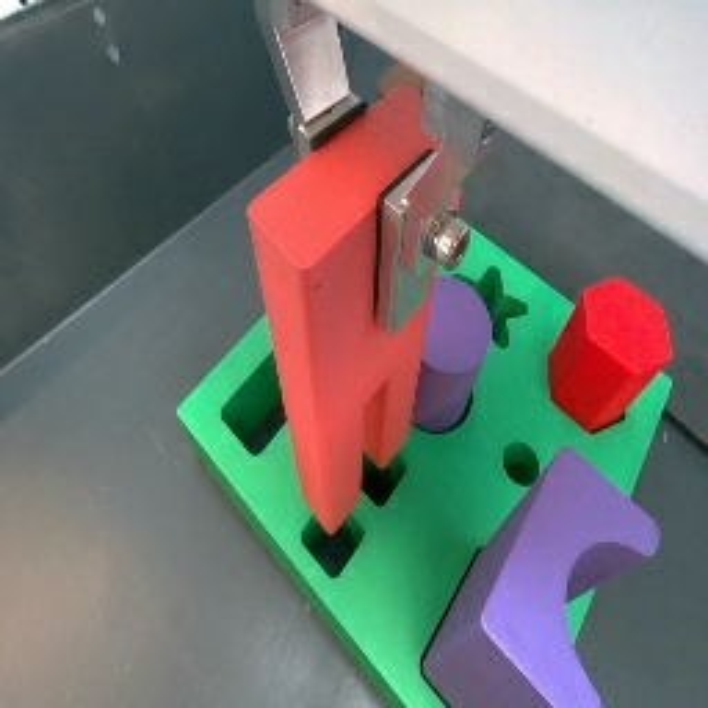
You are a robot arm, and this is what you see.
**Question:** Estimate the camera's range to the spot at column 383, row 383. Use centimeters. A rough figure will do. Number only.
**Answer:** 18

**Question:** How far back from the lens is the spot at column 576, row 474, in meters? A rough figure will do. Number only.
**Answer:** 0.15

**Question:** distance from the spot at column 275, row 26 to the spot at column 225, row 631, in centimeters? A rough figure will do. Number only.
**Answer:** 24

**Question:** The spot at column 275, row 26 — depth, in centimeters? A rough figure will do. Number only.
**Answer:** 11

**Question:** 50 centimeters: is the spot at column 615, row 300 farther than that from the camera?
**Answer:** no

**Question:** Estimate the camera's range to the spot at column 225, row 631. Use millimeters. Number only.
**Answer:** 257

